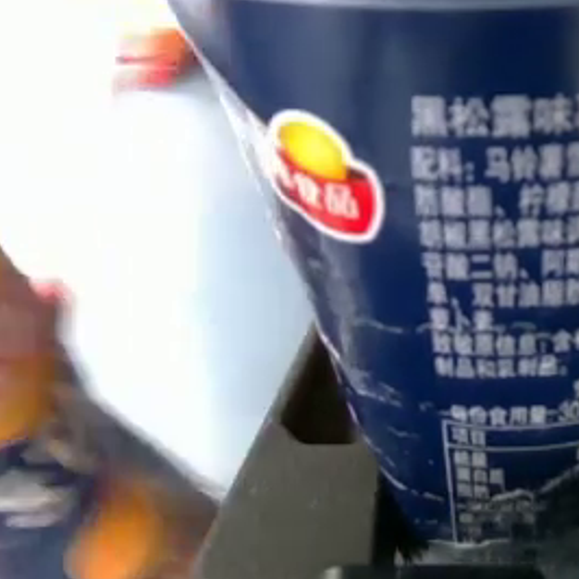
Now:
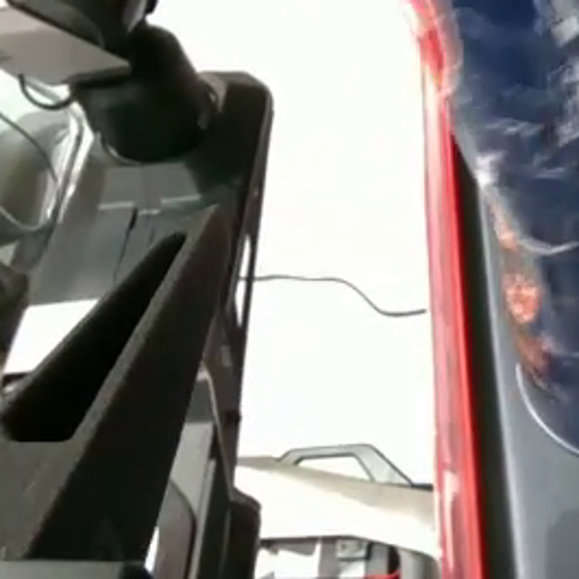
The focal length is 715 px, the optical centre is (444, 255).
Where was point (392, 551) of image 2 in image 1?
out of view
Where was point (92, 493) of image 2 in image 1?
on the gripper
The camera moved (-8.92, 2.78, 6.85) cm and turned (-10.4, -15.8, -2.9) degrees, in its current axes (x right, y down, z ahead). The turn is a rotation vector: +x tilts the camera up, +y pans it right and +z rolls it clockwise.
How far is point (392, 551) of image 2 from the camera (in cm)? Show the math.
Match in image 1: out of view, so can't triangulate
Depth: about 92.1 cm
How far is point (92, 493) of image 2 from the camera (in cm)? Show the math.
Match in image 1: it moves with the camera, so can't triangulate
Depth: about 8.0 cm
